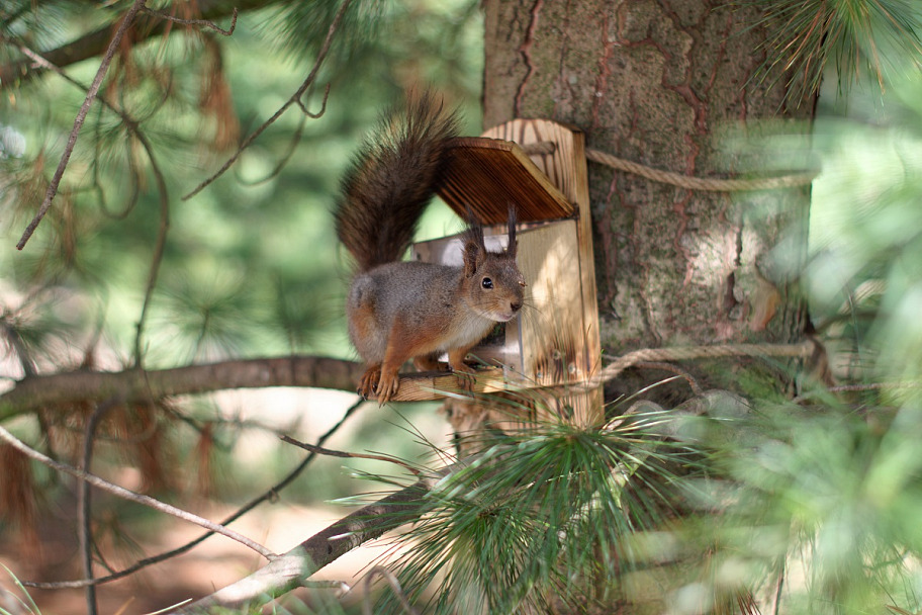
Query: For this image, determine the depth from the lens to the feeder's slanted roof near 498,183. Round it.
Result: Around 121cm.
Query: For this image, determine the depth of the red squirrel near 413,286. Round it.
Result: Around 123cm.
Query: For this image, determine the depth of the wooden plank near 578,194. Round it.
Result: Around 117cm.
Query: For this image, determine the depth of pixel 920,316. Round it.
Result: Around 75cm.
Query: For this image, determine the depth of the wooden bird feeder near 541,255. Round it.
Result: Around 120cm.
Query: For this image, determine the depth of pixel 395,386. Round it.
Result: Around 119cm.
